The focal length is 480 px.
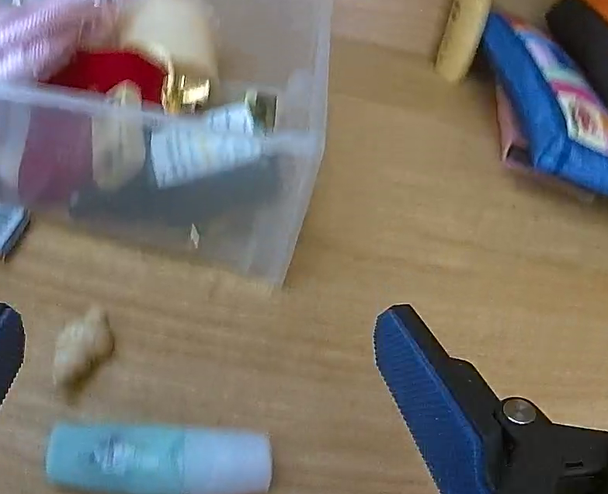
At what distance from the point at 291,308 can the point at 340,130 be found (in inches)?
5.58

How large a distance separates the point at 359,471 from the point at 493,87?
0.356m

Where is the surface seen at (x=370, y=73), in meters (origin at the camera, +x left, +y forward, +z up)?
(-0.057, 0.362, 0.134)

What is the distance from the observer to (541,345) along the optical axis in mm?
217

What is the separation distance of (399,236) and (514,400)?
0.168 m

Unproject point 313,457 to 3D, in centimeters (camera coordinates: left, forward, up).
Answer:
(-0.6, 16.2, -7.5)

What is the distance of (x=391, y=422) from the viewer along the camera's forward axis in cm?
17.7

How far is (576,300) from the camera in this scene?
24.2 centimetres

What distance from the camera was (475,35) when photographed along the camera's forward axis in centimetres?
34.2

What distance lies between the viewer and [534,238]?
0.270 m

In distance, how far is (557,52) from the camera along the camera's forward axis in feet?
1.015

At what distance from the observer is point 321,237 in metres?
0.234

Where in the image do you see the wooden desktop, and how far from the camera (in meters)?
[321,354], 0.191 meters

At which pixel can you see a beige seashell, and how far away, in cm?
(84, 347), 15.4 cm

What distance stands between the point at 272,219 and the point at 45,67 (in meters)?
0.118

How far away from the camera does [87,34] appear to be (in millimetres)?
191

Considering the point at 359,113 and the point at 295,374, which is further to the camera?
the point at 359,113

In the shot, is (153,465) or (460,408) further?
(153,465)
